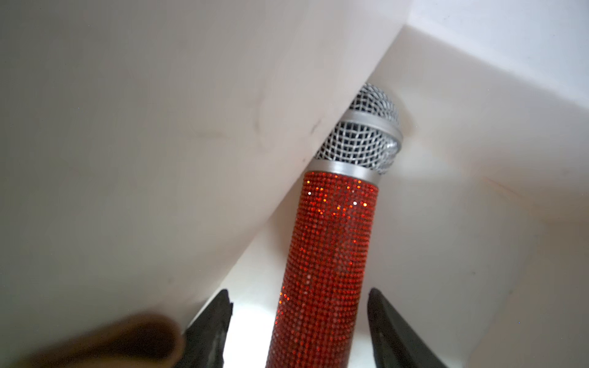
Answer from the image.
Query: In a straight line, how far is the red glittery microphone near 331,255 from the fingertips, in mm? Use a full sentence.
Result: Measured from the fingertips, the red glittery microphone near 331,255 is 26 mm away.
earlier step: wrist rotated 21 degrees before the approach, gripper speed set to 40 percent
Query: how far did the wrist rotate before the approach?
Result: the wrist rotated 21 degrees before the approach.
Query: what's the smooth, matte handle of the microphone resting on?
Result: the handle isn't smooth and matte, it's covered in sparkly studs; it's on a whitish surface
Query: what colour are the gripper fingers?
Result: black
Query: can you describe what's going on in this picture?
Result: a microphone with a sparkly red handle and a silver mesh head is lying on a plain white surface, with pale walls or panels around it. two dark gripper fingers are at the bottom, one on either side of the handle. there's also a blurry brown curved thing in the lower left corner.
